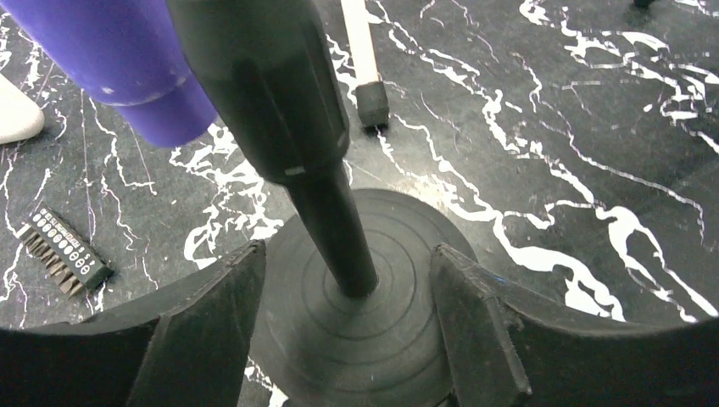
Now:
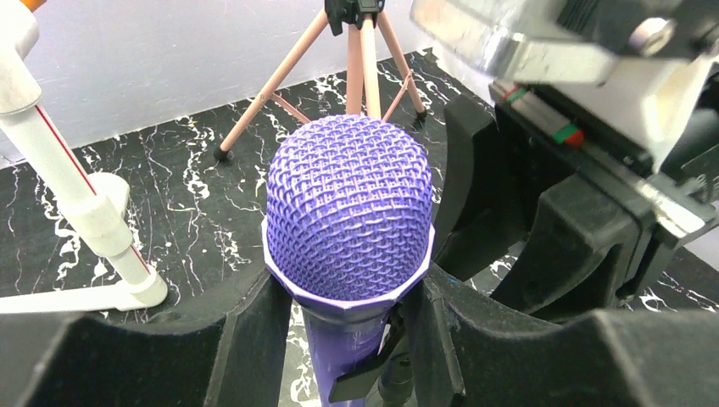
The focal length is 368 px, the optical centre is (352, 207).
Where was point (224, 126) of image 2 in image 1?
out of view
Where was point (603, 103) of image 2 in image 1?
out of view
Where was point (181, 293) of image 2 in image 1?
[69, 125]
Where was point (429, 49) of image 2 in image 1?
out of view
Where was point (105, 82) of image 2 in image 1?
out of view
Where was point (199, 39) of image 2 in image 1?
out of view
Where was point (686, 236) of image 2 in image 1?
out of view
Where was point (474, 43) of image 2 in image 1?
out of view
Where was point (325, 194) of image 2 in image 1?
out of view
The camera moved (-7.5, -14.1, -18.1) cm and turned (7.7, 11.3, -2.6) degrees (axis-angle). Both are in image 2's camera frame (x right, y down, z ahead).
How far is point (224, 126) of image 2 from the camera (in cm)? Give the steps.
In image 1: out of view, so can't triangulate
Depth by eye ≈ 62.1 cm
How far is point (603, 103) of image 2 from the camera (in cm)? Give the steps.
In image 1: out of view, so can't triangulate
Depth by eye ≈ 10.0 cm
